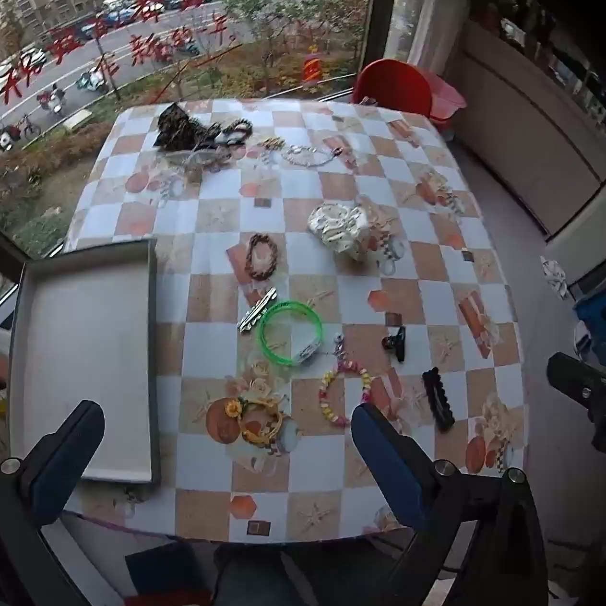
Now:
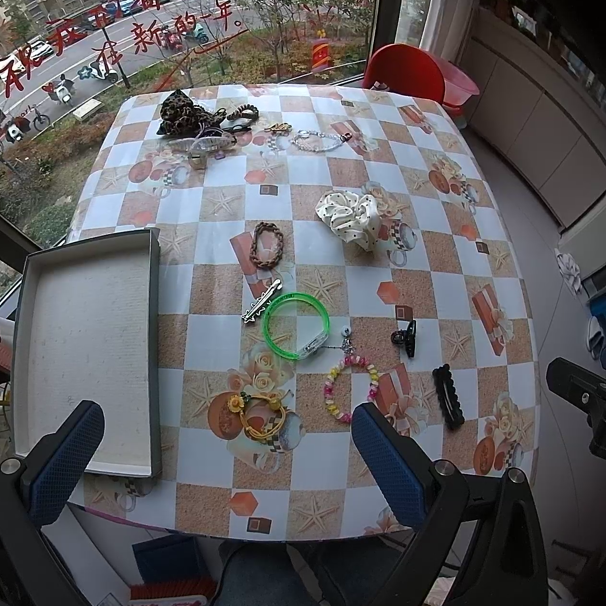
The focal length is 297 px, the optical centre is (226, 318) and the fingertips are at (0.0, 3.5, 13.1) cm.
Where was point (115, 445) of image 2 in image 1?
[114, 451]
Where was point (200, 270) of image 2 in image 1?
[197, 280]
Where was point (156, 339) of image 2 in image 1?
[154, 347]
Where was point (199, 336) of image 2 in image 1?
[196, 343]
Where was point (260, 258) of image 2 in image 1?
[255, 268]
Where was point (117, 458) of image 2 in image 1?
[116, 465]
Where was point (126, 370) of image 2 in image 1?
[125, 378]
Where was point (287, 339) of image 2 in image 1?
[282, 346]
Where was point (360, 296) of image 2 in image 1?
[351, 304]
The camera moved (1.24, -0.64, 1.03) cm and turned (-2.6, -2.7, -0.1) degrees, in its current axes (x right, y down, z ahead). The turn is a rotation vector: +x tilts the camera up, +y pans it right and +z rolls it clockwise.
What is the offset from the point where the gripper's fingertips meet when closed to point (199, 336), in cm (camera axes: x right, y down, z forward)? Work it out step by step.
In image 1: (196, 343)
Lens distortion: small
Without the rotation = (196, 343) rotated by (2.6, 2.7, 0.1) degrees = (210, 329)
Parallax in x = 210 - 199 = 11 px
Pixels from centre = 210 - 226 = -16 px
Depth = (focal length × move right - pixels from centre × move ahead) / parallax = (297 × 1.24 - (-16) × 1.03) / 11 = (368.28 - (-16.48)) / 11 = 384.76 / 11 = 35.0 cm
Right of the camera = (x - centre x) × depth / focal length = (199 - 226) × 35.0 / 297 = -3.2 cm
Down from the camera = (y - centre y) × depth / focal length = (336 - 318) × 35.0 / 297 = 2.1 cm
From the fingertips = (right, down, depth) - fingertips = (-3.2, 2.1, 35.0) - (0.0, 3.5, 13.1) = (-3.2, -1.4, 21.9) cm
Between the fingers? no
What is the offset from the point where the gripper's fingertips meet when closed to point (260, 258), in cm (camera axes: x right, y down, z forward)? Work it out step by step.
In image 1: (255, 268)
Lens distortion: too large to triangulate
Depth ≈ 36.4 cm
Right of the camera ≈ 4.3 cm
Down from the camera ≈ -7.5 cm
From the fingertips = (right, down, depth) - fingertips = (4.3, -7.5, 36.4) - (0.0, 3.5, 13.1) = (4.3, -11.0, 23.3) cm
Between the fingers? no
